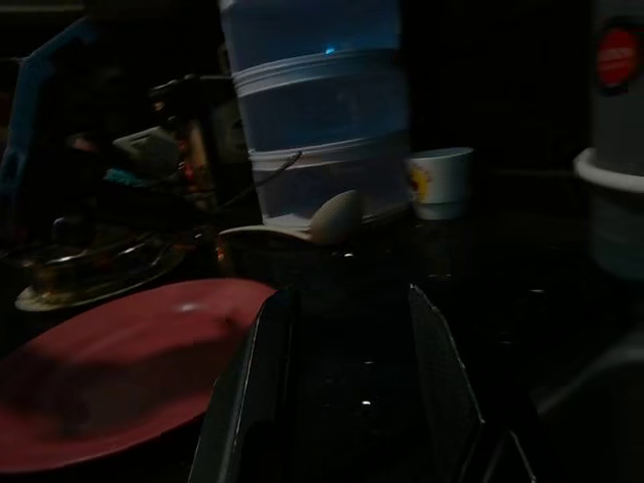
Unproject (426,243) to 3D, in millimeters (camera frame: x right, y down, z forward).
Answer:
(119, 13, 460)

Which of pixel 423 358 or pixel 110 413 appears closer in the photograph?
pixel 423 358

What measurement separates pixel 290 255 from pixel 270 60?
0.273 meters

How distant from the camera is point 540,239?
0.407 metres

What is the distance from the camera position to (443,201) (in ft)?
1.693

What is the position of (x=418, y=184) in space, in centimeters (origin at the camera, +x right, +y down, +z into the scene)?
(12.6, -6.0, 52.7)

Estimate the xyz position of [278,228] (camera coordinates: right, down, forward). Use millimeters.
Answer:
(-58, -3, 569)

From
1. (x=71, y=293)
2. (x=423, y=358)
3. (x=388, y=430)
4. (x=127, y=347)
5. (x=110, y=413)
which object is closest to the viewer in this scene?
(x=423, y=358)

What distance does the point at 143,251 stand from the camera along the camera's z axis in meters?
0.481

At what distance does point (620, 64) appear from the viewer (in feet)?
0.866

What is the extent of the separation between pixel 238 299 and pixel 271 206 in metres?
0.257

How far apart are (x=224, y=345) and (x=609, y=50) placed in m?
0.334

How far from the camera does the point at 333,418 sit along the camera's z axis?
223 mm

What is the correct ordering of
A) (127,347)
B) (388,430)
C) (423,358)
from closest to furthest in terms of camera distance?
(423,358)
(388,430)
(127,347)

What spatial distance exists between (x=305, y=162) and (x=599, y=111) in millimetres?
321

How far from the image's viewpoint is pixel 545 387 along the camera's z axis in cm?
25.5

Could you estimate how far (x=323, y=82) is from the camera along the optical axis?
1.659 feet

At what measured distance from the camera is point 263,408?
6.7 cm

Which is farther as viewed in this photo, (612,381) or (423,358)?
(612,381)

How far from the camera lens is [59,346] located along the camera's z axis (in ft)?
1.129

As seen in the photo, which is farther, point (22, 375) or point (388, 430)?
point (22, 375)

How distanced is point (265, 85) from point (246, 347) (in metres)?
0.496

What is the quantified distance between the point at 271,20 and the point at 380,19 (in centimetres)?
14.4
